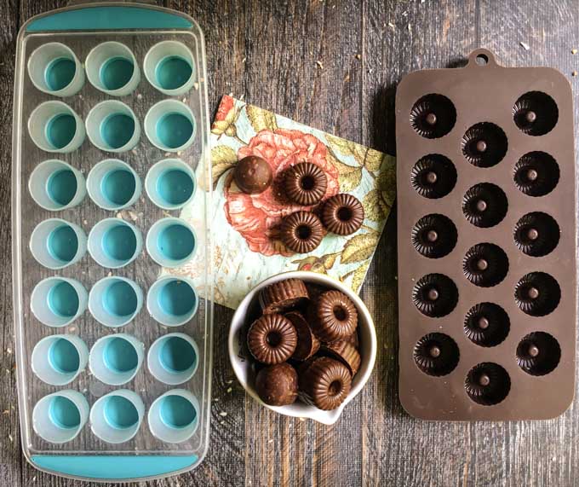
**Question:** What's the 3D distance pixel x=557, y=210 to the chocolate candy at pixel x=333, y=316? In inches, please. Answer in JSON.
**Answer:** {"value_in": 6.2}

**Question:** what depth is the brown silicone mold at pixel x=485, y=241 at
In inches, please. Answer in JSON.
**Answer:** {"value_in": 16.7}

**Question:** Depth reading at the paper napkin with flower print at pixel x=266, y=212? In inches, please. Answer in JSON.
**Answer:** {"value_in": 17.1}

